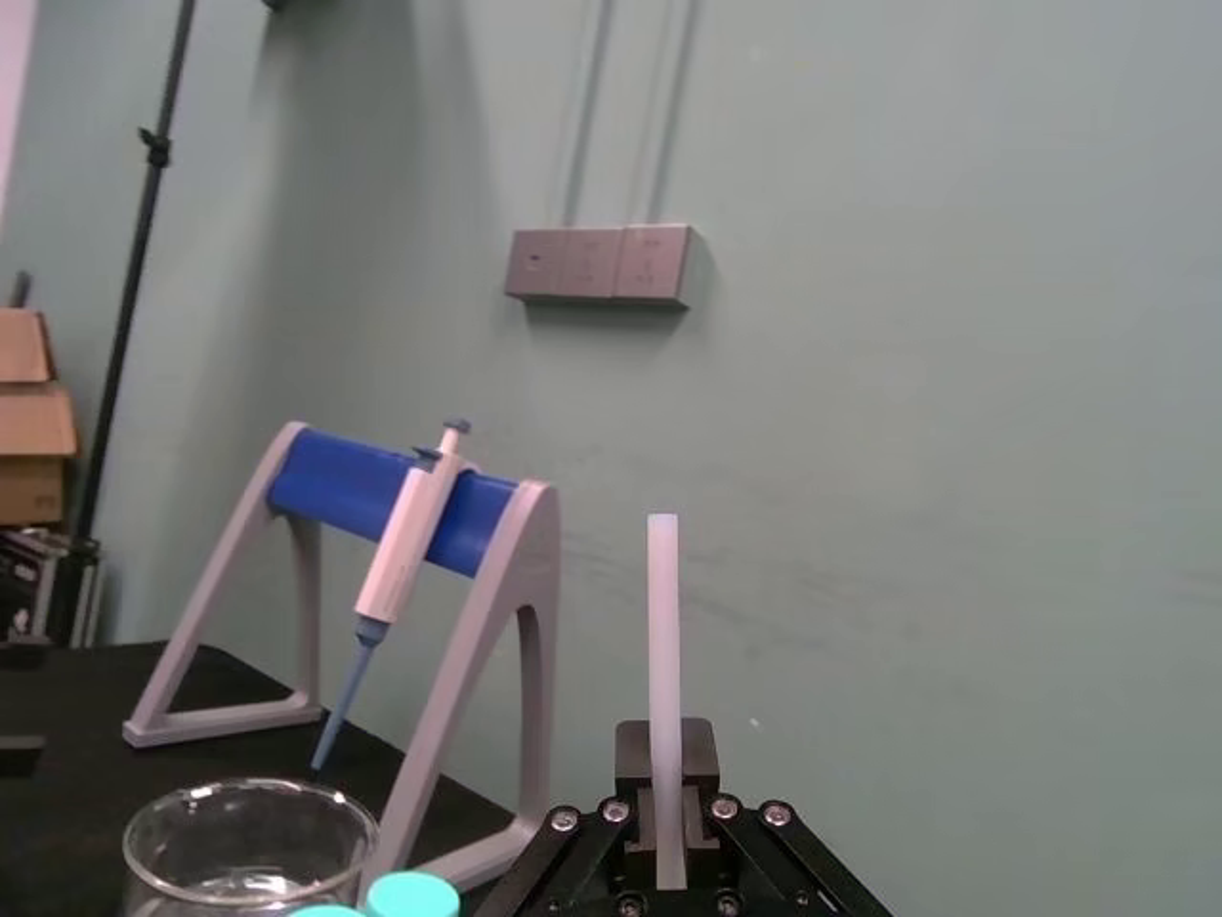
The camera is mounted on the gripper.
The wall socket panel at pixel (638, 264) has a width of 9.0 cm.
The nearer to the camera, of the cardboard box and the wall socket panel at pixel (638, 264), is the wall socket panel.
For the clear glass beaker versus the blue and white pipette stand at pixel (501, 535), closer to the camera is the clear glass beaker.
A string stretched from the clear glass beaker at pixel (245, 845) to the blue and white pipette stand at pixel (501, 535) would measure 21.5 cm.
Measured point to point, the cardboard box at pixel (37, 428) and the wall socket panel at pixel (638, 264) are 141.9 cm apart.
